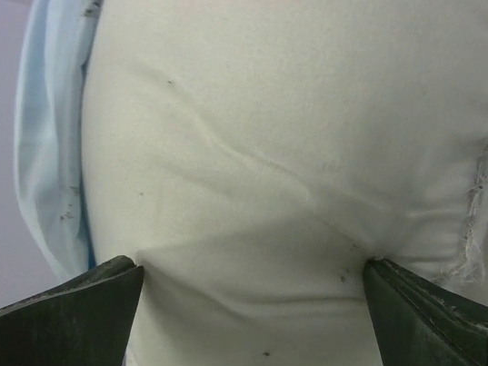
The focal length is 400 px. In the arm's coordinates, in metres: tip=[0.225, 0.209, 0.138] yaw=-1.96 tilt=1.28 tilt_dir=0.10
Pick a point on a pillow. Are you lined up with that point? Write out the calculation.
Pillow: at (306, 127)
Spot straight below the gripper: (251, 265)
Error right in the picture ≈ 0.038 m
Error up in the picture ≈ 0.042 m
Picture right, in the arm's axes = (cos(yaw), sin(yaw)) = (cos(-1.96), sin(-1.96)) = (-0.379, -0.925)
Picture up, in the arm's axes = (-sin(yaw), cos(yaw)) = (0.925, -0.379)
Move = error right × picture right + error up × picture up = 0.038 × (-0.379, -0.925) + 0.042 × (0.925, -0.379) = (0.024, -0.051) m
New position = tip + move = (0.225, 0.209) + (0.024, -0.051) = (0.249, 0.158) m
Distance to move = √(0.024² + (-0.051)²) = 0.056 m
Lined up (within 0.02 m)? 0.056 ≥ 0.02, so no
